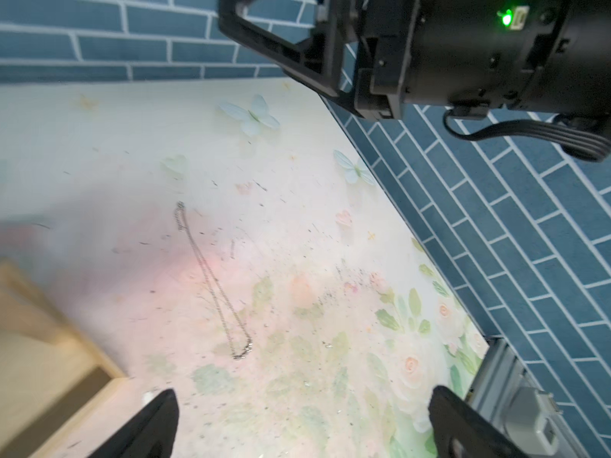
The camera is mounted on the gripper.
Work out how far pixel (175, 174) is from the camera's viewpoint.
Roughly 37 centimeters
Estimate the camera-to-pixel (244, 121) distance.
Roughly 48 centimeters
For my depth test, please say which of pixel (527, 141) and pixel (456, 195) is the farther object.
Pixel (456, 195)
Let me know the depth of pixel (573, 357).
Roughly 47 centimeters
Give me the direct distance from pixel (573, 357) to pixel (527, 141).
Roughly 39 centimeters
